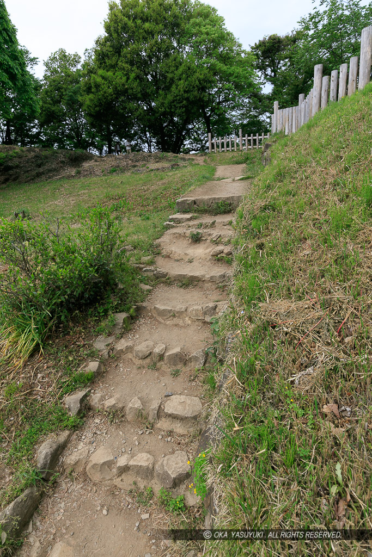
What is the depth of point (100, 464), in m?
2.686
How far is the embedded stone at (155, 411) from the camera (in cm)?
294.9
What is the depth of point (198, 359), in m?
3.320
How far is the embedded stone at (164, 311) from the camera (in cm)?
414.5
